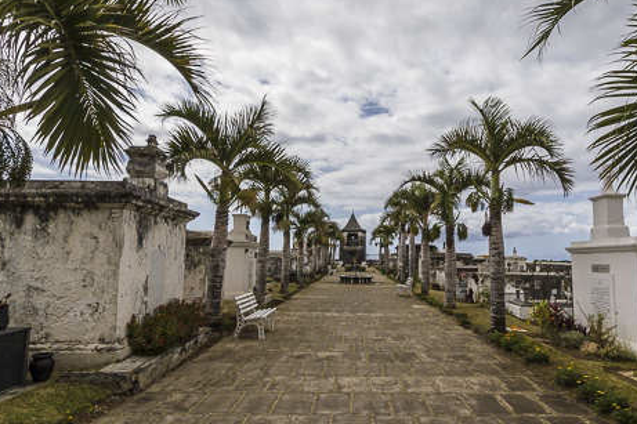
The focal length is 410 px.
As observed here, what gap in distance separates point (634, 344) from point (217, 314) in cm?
899

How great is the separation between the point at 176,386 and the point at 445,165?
12.0 meters

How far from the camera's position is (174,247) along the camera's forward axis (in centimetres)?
900

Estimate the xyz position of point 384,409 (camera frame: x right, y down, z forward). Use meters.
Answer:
(0.85, 2.45, 5.03)

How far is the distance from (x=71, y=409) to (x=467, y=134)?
361 inches

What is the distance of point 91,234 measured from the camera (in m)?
6.64

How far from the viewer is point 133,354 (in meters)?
6.89

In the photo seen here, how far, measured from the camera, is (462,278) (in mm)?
21513

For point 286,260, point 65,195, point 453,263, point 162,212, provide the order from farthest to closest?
point 286,260
point 453,263
point 162,212
point 65,195

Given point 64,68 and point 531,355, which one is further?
point 531,355

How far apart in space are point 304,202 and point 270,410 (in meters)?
16.2

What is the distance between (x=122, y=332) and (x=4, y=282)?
1.89 m

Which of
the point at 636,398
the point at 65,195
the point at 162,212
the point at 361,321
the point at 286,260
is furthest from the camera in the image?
the point at 286,260

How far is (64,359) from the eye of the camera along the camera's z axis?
21.3 ft

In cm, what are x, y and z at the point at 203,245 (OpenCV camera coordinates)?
(-316, 94, 1183)

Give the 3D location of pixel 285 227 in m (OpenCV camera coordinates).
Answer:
(-1.79, 0.88, 23.82)

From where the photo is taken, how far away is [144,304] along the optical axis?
24.8ft

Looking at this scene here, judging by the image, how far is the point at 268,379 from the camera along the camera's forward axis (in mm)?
6336

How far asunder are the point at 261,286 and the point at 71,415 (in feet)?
33.5

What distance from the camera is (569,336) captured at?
27.9ft

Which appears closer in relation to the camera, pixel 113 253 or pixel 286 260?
pixel 113 253

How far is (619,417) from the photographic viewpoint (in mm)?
4279
